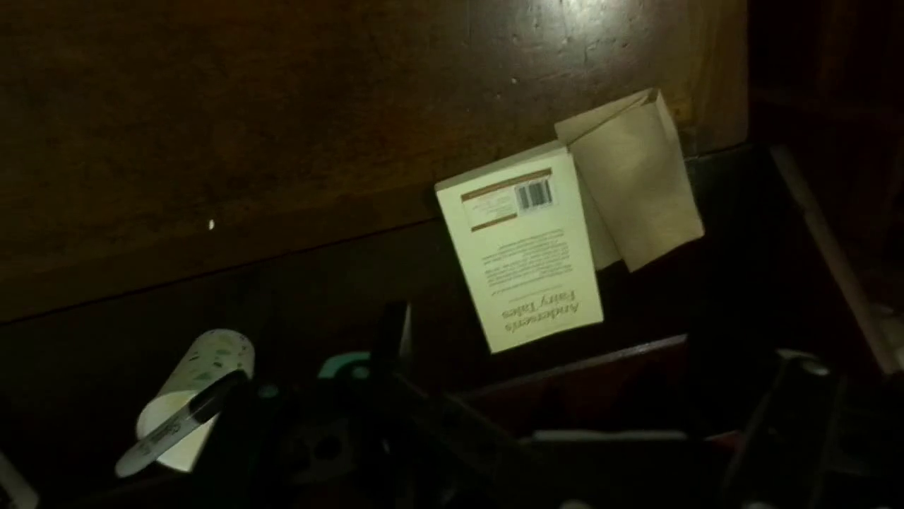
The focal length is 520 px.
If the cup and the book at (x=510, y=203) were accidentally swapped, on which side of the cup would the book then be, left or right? left
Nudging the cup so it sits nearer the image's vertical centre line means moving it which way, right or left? right
